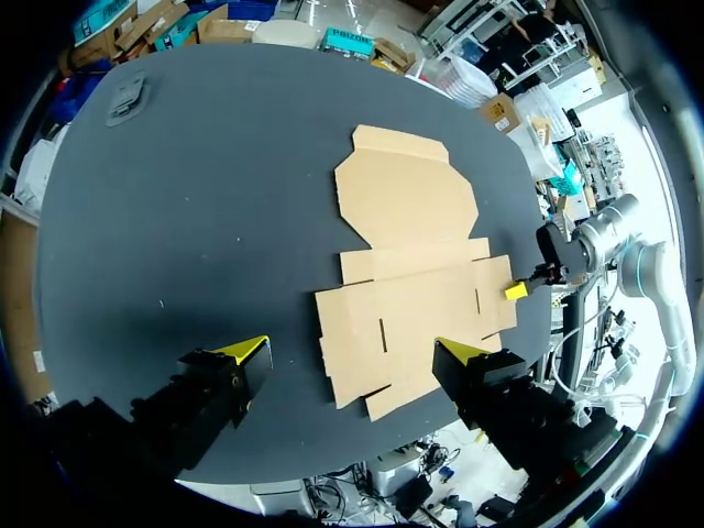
The spot at (385, 329) is how far from the camera?
=> Maybe 274 millimetres.
How far from the camera would you say the spot at (312, 223) is?
=> 257 millimetres or so.
What's farther from the viewpoint: the spot at (310, 454) or the spot at (537, 168)?
=> the spot at (537, 168)
If you measured from the camera, how much farther would the spot at (534, 179) be than the spot at (178, 136)?
=> I'd say 854 millimetres.
How far does the camera sit from the spot at (193, 249)?
=> The depth is 200 millimetres.
